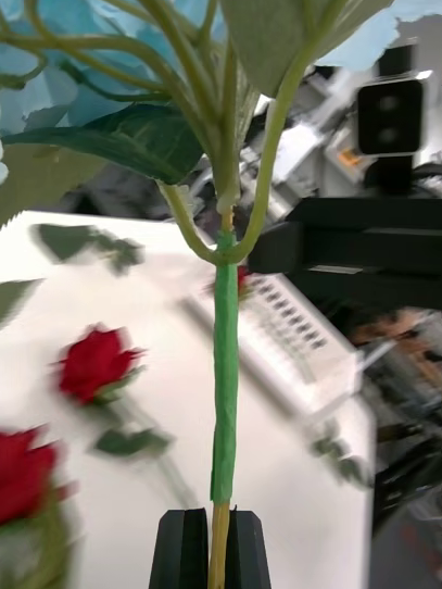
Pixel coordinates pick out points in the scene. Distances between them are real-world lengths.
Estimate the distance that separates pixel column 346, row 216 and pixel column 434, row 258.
approximately 2.2 inches
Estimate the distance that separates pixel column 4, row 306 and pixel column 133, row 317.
approximately 14.0 inches
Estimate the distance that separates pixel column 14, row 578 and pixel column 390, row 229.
approximately 13.2 inches
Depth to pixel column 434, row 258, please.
approximately 8.9 inches
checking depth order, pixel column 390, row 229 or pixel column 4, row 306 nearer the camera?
pixel column 390, row 229
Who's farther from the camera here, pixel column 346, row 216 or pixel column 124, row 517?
pixel column 124, row 517
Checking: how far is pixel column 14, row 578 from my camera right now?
approximately 11.1 inches
